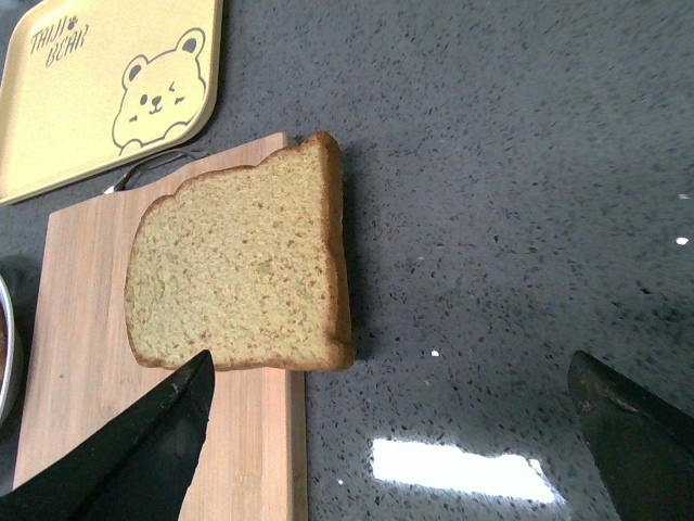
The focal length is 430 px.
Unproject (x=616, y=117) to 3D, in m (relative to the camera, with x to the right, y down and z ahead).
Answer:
(0.115, -0.063, 0.183)

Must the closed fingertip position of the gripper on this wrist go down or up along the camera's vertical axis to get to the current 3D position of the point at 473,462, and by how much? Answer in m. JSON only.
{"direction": "down", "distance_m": 0.060}

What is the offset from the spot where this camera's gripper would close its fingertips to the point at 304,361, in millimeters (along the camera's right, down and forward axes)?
(-27, 20, 92)

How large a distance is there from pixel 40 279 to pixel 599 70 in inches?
15.59

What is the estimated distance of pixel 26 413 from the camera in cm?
30.9

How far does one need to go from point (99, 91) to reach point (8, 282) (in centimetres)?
19.2

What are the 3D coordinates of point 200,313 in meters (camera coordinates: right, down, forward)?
(-0.078, 0.025, 0.227)

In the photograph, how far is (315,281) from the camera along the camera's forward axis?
199 millimetres

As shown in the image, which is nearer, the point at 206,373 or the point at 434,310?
the point at 206,373

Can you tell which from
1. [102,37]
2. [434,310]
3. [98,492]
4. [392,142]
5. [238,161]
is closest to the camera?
[98,492]

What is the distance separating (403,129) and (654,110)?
0.363 ft

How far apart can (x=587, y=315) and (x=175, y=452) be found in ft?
0.52

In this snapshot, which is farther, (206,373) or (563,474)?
(563,474)

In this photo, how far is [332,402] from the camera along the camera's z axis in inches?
8.54

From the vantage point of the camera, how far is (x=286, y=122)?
0.892 ft

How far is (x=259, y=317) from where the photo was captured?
0.21m

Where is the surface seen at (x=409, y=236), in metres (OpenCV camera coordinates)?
(0.031, -0.015, 0.216)

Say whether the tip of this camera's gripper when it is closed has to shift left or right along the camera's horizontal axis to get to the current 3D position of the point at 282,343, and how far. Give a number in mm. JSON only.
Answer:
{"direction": "left", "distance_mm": 38}

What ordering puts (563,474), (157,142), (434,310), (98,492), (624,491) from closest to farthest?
1. (98,492)
2. (624,491)
3. (563,474)
4. (434,310)
5. (157,142)

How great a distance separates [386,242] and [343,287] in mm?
37

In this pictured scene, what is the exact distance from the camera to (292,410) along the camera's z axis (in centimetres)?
21.3

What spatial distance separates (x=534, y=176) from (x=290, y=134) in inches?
5.81

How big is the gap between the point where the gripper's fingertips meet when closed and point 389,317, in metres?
0.11

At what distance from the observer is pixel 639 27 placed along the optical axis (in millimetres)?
186

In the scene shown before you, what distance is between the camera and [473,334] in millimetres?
191

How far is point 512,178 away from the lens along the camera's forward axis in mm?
197

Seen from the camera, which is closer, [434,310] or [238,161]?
[434,310]
